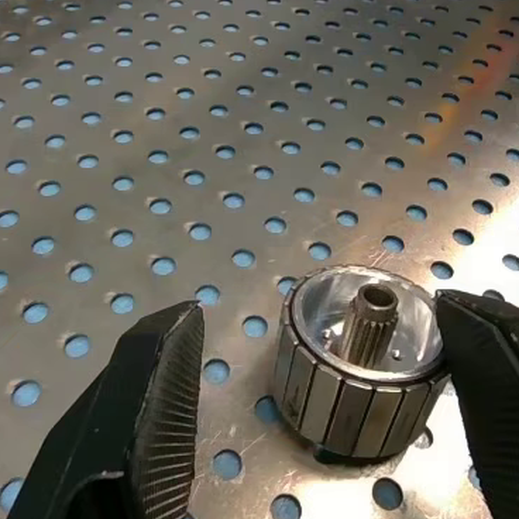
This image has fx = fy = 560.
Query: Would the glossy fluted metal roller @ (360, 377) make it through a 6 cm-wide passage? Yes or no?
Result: yes
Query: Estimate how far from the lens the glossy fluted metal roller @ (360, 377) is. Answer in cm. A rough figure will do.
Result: About 11 cm.
